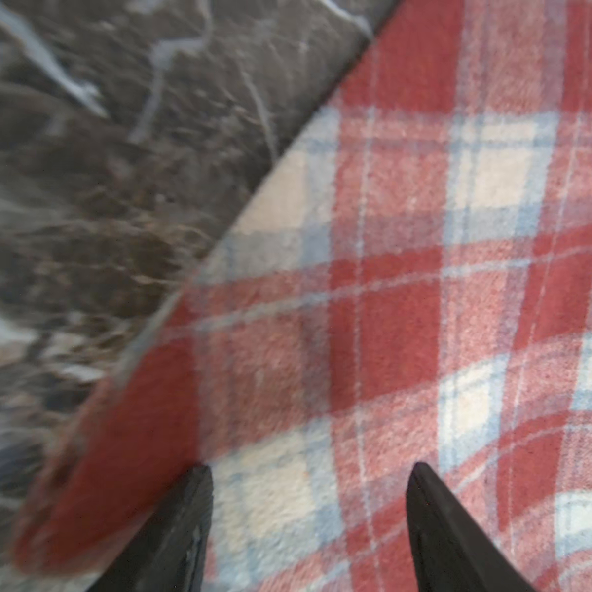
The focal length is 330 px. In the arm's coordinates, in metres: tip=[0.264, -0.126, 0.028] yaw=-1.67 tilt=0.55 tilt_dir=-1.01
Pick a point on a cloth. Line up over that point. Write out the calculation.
Cloth: pixel (487, 290)
Spot straight below the gripper: (278, 449)
Gap right in the image ≈ 0.086 m
Gap up in the image ≈ 0.046 m
Image right, in the arm's axes = (cos(yaw), sin(yaw)) = (cos(-1.67), sin(-1.67)) = (-0.099, -0.995)
Image up, in the arm's axes = (-sin(yaw), cos(yaw)) = (0.995, -0.099)
Move = gap right · image right + gap up · image up = 0.086 · (-0.099, -0.995) + 0.046 · (0.995, -0.099) = (0.037, -0.090) m
Goal = tip + move = (0.264, -0.126) + (0.037, -0.090) = (0.301, -0.216) m
Distance to move = √(0.037² + (-0.090)²) = 0.097 m
Lined up before moving (within 0.02 m)? 0.097 ≥ 0.02, so no
